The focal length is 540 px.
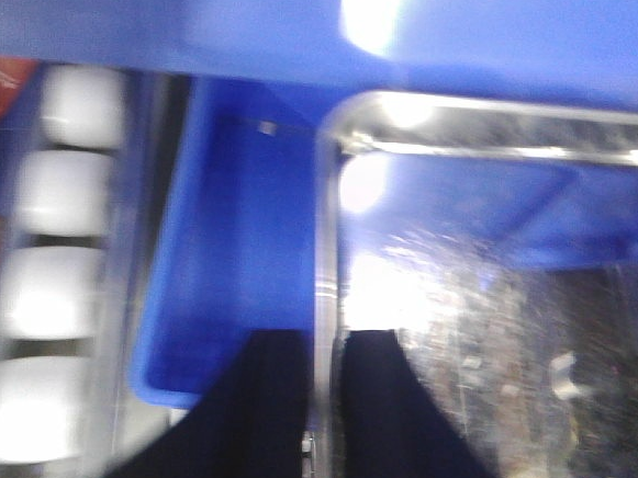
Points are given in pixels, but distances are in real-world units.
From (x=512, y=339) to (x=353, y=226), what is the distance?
92 mm

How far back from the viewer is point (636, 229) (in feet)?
0.945

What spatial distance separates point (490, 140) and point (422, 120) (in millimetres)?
33

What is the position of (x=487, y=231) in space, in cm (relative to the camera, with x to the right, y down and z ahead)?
(8.4, -0.4, 27.2)

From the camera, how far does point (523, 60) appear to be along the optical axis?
24.1 cm

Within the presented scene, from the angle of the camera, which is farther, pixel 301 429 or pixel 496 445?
pixel 496 445

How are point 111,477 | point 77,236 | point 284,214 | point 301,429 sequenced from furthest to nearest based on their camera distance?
point 284,214
point 77,236
point 301,429
point 111,477

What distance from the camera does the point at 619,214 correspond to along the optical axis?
0.281 meters

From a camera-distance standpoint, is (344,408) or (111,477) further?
(344,408)

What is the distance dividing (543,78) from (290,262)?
0.498 meters

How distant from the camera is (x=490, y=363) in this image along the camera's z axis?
25.0 cm

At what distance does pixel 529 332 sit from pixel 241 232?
514 mm

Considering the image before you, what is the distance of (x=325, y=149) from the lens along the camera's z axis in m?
0.232

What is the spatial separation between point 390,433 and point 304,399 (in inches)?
0.83

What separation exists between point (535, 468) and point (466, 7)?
202 mm

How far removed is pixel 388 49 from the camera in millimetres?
232

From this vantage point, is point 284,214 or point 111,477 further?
point 284,214

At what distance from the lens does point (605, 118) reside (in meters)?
0.242

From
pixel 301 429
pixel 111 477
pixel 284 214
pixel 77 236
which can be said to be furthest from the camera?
pixel 284 214

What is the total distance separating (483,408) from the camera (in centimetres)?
24.5

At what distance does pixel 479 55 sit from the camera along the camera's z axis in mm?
237

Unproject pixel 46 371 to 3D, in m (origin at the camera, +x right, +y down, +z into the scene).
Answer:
(-0.096, 0.046, 0.195)

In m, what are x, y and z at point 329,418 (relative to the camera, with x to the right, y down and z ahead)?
(0.002, 0.036, 0.112)
